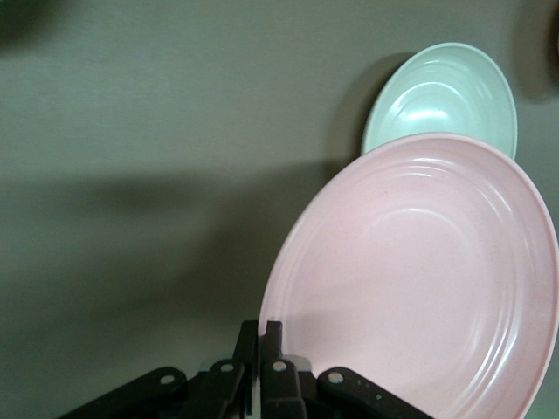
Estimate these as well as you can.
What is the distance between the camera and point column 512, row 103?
0.347 m.
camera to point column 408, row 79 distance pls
0.297 m.
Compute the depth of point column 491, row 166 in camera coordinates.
0.180 m.
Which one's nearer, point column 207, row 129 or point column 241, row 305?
Point column 207, row 129.
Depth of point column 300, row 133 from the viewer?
0.285 m.
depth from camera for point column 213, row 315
0.285 m.
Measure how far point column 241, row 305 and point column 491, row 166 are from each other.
0.214 m.
